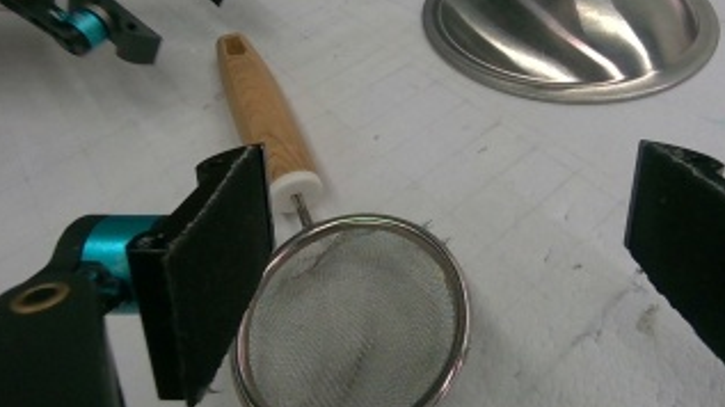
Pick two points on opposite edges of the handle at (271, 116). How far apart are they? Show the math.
Actual size ~ 2.3 cm
Opposite edges: (237, 133), (291, 107)
Apparent size = sqrt((291 - 237)**2 + (133 - 107)**2) = 60 px
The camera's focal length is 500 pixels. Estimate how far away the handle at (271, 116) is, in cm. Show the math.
Distance = focal length * actual size / apparent size = 500 * 2.3 / 60 = 19.2 cm
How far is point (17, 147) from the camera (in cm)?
22.7
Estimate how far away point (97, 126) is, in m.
0.232
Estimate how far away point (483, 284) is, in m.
0.160
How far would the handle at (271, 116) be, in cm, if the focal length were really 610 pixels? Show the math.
Distance = focal length * actual size / apparent size = 610 * 2.3 / 60 = 23.4 cm
